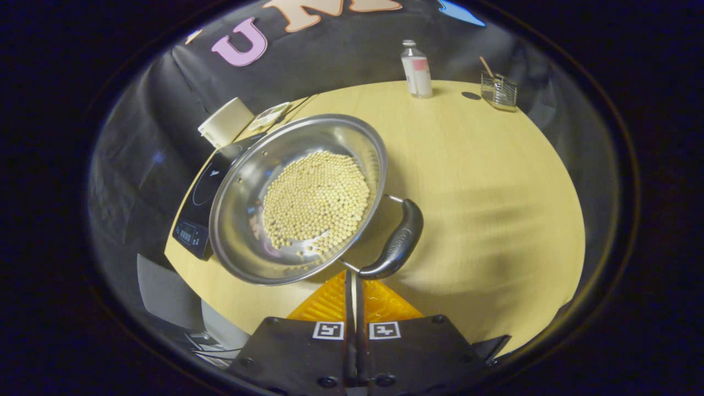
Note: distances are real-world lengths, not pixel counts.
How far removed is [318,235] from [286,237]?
5.1 centimetres

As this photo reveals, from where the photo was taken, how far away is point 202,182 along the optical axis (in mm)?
326

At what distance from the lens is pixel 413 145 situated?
0.26m

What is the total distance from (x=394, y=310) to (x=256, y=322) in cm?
23.3

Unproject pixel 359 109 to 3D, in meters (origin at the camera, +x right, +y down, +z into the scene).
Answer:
(0.017, -0.260, 0.377)

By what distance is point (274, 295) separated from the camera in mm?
197

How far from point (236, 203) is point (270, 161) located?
0.339ft

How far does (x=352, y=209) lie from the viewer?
221 mm

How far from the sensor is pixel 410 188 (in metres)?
0.23

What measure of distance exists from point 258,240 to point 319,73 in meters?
0.60

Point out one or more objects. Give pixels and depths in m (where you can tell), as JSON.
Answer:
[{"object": "bench", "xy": [484, 182], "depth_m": 0.193}, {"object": "pot", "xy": [297, 198], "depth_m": 0.257}, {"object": "induction cooktop", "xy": [195, 219]}]

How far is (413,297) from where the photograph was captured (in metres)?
0.15

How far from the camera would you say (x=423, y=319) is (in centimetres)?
6.2

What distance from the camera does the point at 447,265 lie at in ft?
0.53

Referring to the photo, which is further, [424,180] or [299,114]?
[299,114]

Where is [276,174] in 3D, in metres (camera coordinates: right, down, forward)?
(-0.136, -0.057, 0.288)

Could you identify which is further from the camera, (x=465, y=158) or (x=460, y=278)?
(x=465, y=158)

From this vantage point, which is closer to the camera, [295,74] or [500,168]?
[500,168]
